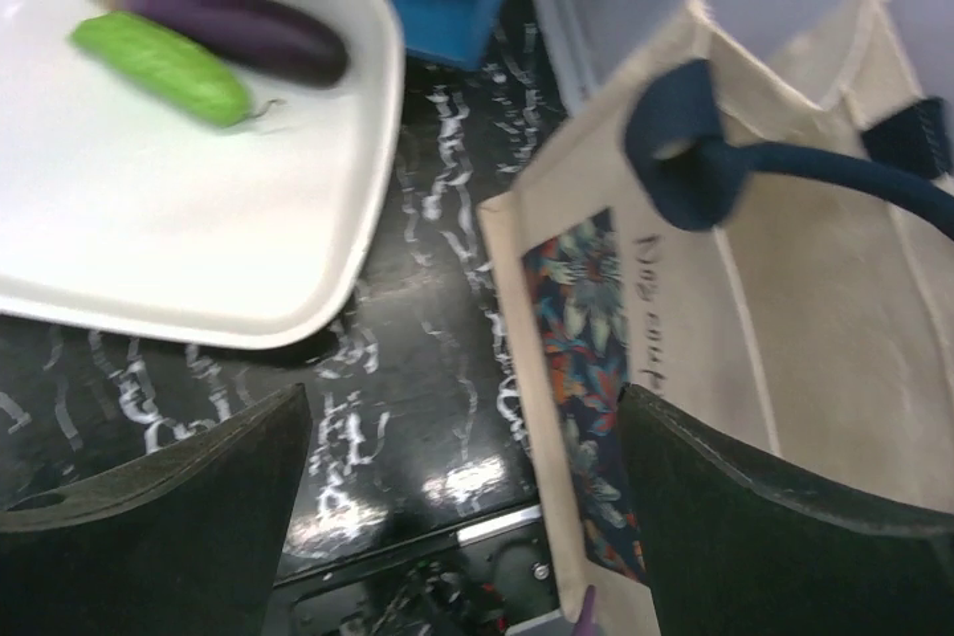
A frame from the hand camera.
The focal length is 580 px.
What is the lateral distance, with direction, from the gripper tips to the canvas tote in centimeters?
21.4 centimetres right.
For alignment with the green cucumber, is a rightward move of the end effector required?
No.
